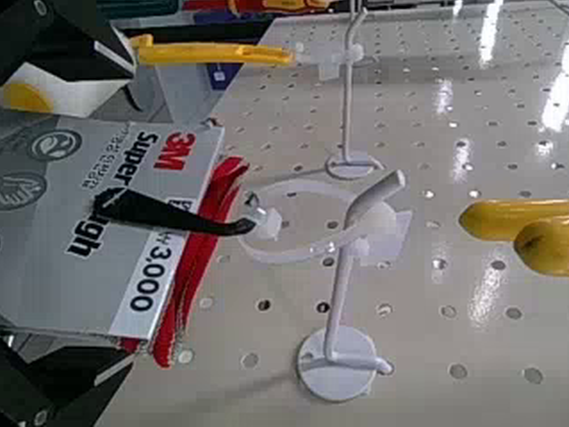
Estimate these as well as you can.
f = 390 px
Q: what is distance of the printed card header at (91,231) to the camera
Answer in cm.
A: 10.7 cm or so.
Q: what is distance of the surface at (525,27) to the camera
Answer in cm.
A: 44.0 cm or so.
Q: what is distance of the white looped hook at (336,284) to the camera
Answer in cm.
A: 12.1 cm or so.
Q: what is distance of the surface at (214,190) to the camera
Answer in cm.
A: 13.8 cm or so.
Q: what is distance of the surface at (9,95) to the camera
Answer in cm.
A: 21.2 cm or so.
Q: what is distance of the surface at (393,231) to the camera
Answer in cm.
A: 9.9 cm or so.
